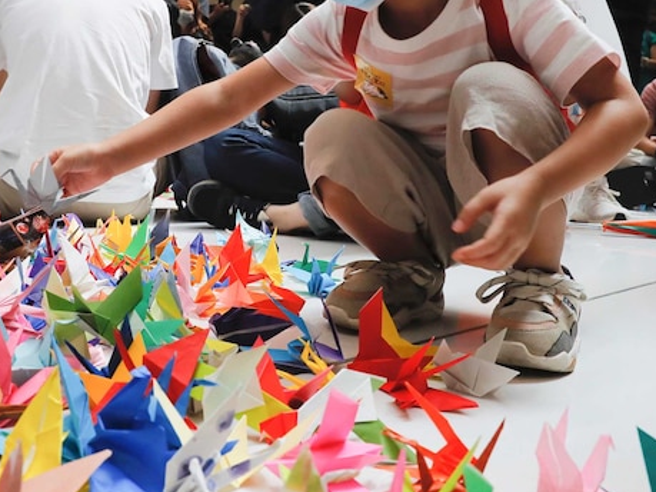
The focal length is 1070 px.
1. From where this photo was taken, how far away is the black handbag @ (296, 112)?
1.86 metres
2. Give me the range from the camera to the striped pink and white t-shirt @ (440, 52).
1.04 metres
